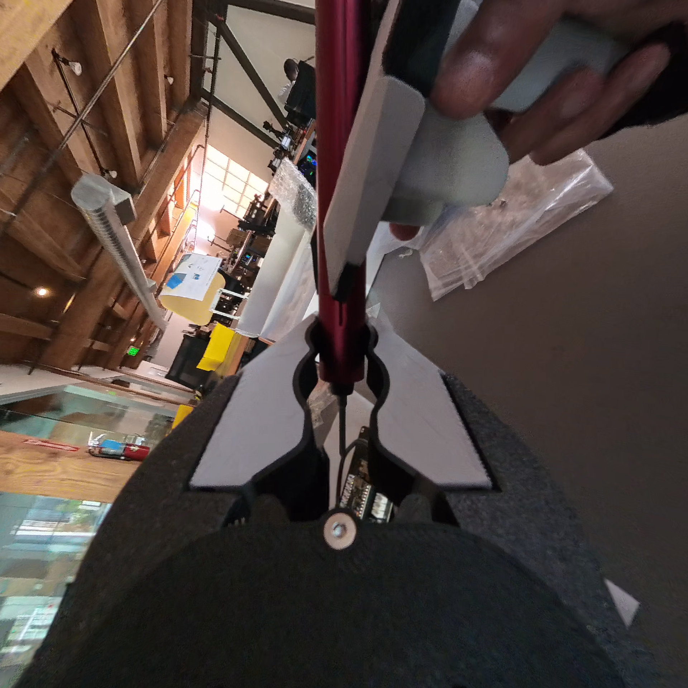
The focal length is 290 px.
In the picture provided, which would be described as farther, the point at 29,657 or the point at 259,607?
the point at 29,657

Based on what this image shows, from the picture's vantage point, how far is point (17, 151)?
3393 millimetres

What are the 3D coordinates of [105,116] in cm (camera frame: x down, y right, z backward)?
(-365.5, -382.8, -463.3)

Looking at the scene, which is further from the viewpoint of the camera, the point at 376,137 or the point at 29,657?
the point at 29,657

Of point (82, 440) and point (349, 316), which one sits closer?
point (349, 316)

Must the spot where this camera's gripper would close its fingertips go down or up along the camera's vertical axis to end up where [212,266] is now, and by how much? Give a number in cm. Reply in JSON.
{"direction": "up", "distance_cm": 36.1}

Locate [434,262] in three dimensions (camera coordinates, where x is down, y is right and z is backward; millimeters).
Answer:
(-101, 113, -358)

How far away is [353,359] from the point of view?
0.121m

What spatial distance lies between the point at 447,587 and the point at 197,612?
0.038m

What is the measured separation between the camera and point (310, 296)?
52.4cm

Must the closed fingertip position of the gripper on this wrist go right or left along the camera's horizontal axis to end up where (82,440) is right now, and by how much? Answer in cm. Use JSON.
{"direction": "left", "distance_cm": 290.3}

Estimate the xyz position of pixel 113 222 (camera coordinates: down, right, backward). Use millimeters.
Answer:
(-1728, -3281, -4101)

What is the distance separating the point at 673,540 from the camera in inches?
5.14

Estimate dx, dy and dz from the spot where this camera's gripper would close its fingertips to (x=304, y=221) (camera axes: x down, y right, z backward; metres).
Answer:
(-0.260, -0.089, -0.494)

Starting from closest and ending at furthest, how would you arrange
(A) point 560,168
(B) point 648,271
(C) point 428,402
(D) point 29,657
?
(C) point 428,402, (B) point 648,271, (A) point 560,168, (D) point 29,657

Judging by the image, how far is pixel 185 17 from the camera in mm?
4717

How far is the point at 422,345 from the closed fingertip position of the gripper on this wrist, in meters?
0.189

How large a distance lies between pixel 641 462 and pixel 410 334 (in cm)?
22.5

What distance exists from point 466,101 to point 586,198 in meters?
0.203

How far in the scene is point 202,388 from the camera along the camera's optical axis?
4.826 ft

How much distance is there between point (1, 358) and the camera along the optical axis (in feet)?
15.971

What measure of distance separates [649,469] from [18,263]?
21.480 ft

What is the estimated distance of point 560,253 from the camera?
0.227m

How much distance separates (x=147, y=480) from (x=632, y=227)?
0.288 metres

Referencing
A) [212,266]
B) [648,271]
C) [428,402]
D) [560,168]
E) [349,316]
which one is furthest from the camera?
[212,266]

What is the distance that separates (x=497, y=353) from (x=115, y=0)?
6.474 meters

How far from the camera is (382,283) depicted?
0.456m
